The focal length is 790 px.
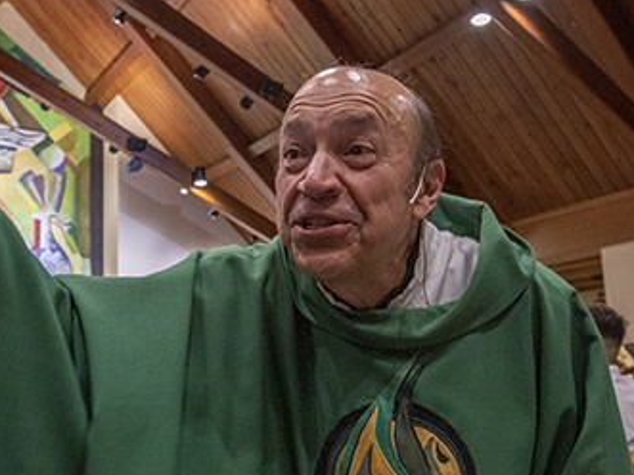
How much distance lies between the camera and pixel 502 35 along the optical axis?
6.66 meters

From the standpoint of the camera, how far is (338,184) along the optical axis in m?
1.10

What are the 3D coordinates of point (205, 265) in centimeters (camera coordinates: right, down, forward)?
(-15, 4, 109)

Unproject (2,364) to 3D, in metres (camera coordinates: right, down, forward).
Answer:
(-0.32, 0.13, 0.81)

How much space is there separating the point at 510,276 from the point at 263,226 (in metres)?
8.88

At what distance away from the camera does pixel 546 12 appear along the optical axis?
6.32 m

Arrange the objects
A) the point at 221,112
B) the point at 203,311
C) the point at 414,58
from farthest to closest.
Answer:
the point at 221,112, the point at 414,58, the point at 203,311

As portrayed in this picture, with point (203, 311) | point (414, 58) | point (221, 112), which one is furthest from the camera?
point (221, 112)

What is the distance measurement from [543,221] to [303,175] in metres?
7.57

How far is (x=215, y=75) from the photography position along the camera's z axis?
8.74 metres

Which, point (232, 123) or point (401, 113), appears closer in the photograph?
point (401, 113)

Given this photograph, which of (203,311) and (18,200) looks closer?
(203,311)

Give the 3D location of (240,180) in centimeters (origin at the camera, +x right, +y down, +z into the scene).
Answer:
(-99, -73, 1028)

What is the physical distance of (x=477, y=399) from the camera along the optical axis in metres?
1.07

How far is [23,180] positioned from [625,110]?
721 centimetres

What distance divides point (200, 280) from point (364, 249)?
0.75 ft

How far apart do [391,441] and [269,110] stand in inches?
309

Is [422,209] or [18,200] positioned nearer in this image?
[422,209]

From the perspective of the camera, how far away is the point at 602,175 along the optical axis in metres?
7.47

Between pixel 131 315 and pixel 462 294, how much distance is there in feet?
1.54

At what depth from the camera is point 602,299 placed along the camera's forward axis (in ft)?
26.6

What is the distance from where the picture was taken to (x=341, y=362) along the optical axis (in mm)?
1081

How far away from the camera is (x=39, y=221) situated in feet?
32.7
